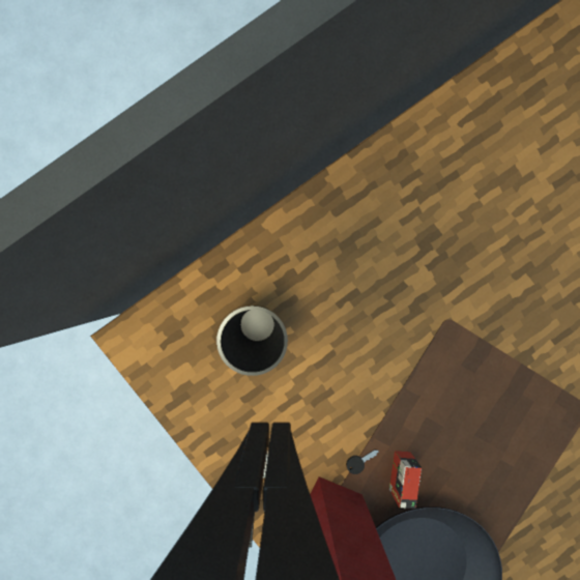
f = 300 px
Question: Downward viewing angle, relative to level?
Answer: 85 degrees

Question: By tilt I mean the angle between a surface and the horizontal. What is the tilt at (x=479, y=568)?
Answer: 27 degrees

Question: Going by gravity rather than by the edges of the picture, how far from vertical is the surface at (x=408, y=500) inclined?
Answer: 90 degrees

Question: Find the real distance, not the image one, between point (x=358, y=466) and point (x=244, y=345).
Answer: 22 centimetres

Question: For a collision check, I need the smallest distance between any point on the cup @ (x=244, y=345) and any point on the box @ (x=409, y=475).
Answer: 21 centimetres

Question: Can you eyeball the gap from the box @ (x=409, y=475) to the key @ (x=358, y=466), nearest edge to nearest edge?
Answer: 2 centimetres

